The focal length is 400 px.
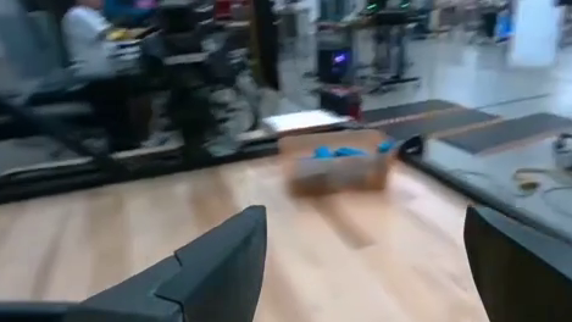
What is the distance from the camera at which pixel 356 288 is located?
1.447 feet

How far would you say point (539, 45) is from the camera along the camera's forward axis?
12.554ft

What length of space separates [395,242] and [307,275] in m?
0.133

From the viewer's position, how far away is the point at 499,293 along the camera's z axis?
3.26 inches

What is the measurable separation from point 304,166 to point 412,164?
229 mm

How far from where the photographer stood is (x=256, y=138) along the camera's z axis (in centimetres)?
88.8

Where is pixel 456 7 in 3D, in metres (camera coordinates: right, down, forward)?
(1.934, -1.734, 4.262)

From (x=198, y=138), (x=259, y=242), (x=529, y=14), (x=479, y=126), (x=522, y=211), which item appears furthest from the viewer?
(x=529, y=14)

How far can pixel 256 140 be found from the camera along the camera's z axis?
34.69 inches

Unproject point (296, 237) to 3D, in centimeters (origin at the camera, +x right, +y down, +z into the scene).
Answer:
(1.7, 10.4, 54.5)

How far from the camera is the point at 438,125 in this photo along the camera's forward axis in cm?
341.3

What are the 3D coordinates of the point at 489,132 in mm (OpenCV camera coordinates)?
(1752, -245, 3230)

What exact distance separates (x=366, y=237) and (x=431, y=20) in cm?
447.2

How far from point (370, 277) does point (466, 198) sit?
0.262 m

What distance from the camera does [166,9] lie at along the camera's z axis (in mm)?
598

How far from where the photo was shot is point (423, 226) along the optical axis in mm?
548

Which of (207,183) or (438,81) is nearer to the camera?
(207,183)

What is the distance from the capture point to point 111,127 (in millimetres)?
1106

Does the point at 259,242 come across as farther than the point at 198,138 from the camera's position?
No

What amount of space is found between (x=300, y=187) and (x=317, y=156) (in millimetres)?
84

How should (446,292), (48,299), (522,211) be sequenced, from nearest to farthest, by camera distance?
(446,292), (48,299), (522,211)

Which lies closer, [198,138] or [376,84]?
[198,138]

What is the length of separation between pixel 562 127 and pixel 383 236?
3.571 meters
